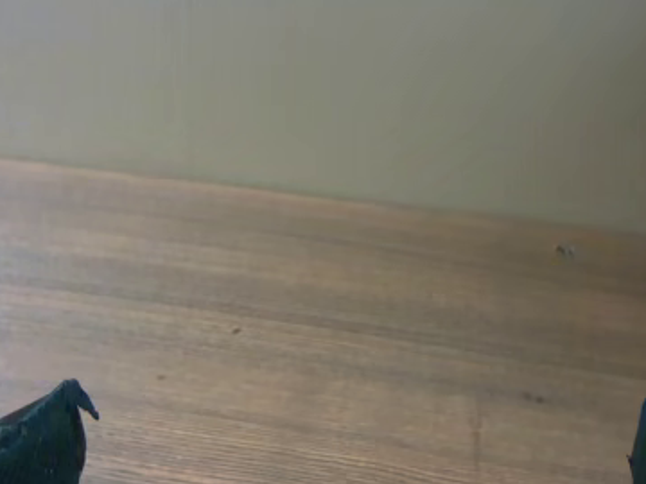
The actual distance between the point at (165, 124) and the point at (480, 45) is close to 33.9 centimetres.
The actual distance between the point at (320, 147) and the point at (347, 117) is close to 4.5 centimetres.
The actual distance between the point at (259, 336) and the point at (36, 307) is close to 16.2 centimetres.
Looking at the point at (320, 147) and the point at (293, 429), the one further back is the point at (320, 147).
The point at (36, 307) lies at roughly 43.5 centimetres from the camera.
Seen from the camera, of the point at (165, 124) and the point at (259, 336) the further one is the point at (165, 124).
